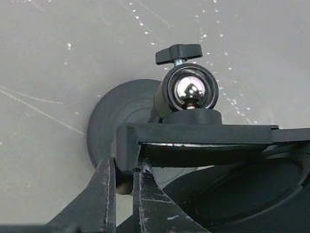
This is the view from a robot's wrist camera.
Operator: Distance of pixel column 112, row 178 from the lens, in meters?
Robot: 0.117 meters.
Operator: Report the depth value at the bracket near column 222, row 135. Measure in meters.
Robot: 0.140 meters.
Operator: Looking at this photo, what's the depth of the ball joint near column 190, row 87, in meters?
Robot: 0.157 meters.
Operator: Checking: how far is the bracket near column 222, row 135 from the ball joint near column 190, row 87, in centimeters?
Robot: 2.9 centimeters.
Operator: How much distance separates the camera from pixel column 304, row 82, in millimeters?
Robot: 371 millimeters.
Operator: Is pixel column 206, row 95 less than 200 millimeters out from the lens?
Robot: Yes.
